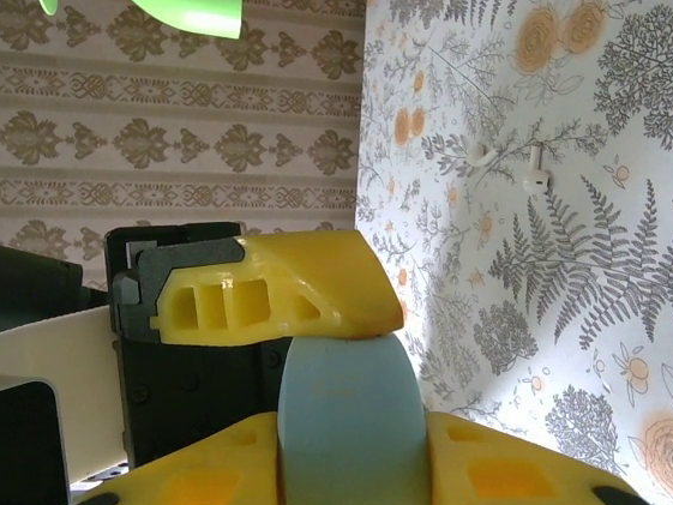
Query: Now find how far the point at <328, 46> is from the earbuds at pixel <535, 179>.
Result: ~0.493 metres
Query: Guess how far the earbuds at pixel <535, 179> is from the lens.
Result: Roughly 0.292 metres.
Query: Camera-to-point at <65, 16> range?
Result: 0.601 metres from the camera.
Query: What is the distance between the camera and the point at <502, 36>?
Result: Depth: 0.334 metres.
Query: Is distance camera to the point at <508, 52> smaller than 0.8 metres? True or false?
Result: true
